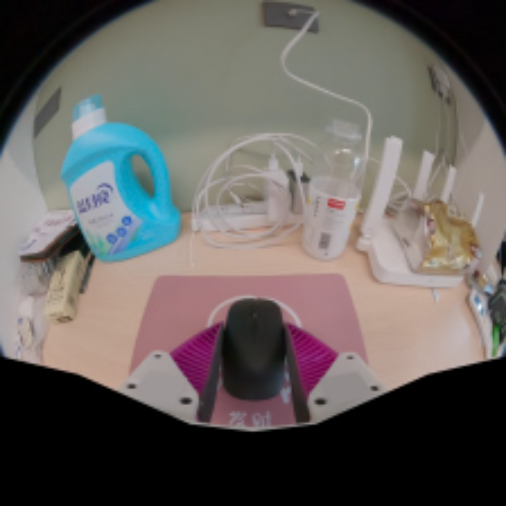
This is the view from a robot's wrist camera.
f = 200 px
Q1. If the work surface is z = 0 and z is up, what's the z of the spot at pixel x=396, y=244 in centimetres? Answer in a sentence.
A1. Its height is 3.6 centimetres.

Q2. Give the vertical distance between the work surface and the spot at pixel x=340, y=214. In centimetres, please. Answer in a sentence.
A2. Its height is 8.3 centimetres.

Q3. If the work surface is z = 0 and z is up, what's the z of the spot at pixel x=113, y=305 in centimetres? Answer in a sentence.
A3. Its height is 0.0 centimetres.

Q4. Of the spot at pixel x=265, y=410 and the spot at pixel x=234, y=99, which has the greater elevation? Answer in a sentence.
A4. It's the spot at pixel x=234, y=99.

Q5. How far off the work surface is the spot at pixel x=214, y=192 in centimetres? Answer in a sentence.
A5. It's 4.2 centimetres up.

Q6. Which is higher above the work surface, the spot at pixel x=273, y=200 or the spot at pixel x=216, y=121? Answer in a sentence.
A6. It's the spot at pixel x=216, y=121.

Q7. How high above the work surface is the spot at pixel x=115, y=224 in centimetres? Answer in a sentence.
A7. It's 7.0 centimetres up.

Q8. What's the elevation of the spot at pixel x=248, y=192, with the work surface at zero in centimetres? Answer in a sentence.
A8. It's 3.8 centimetres up.

